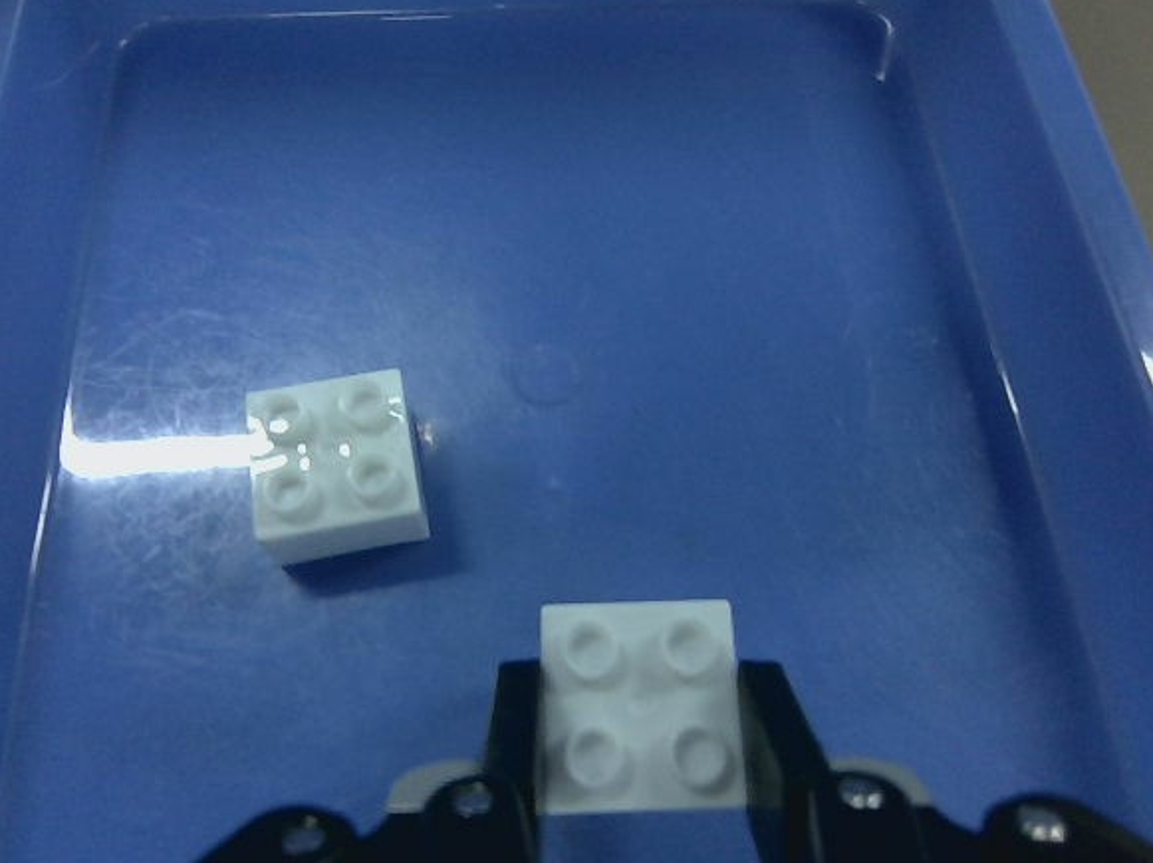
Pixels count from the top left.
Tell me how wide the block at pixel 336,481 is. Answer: ~1.3 inches
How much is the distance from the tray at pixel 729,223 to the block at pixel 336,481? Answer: ~4.7 inches
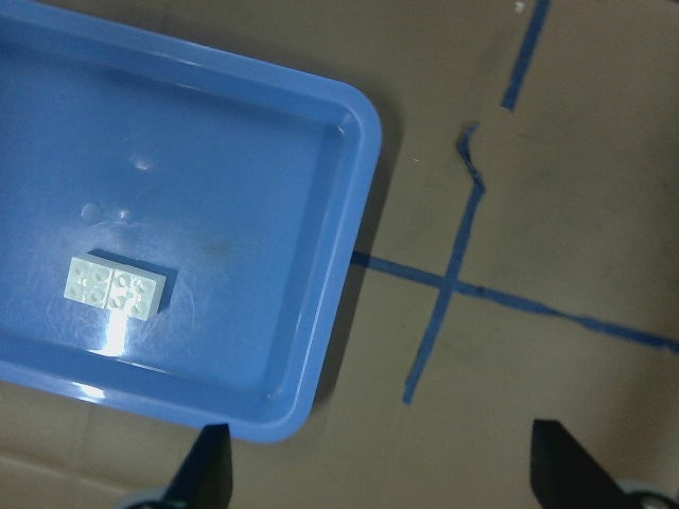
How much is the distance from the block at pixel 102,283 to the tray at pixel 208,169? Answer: ~4.5 inches
